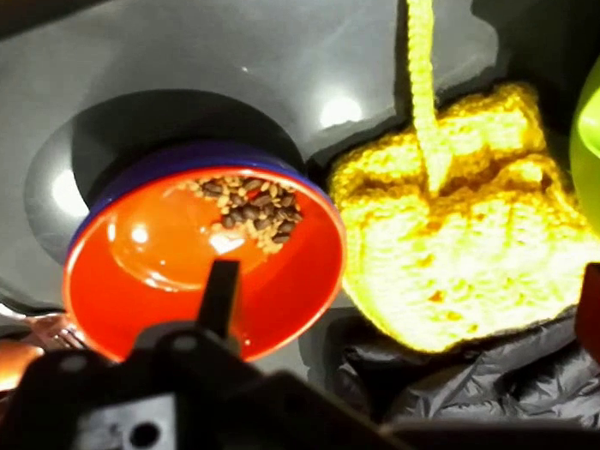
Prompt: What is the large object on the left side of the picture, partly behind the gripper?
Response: A red-orange bowl

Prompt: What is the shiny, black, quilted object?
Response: A piece of puffy, padded fabric

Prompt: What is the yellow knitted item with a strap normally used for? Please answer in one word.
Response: Carrying

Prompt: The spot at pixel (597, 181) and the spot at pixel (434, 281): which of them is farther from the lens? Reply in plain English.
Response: The spot at pixel (434, 281) lies farther out.

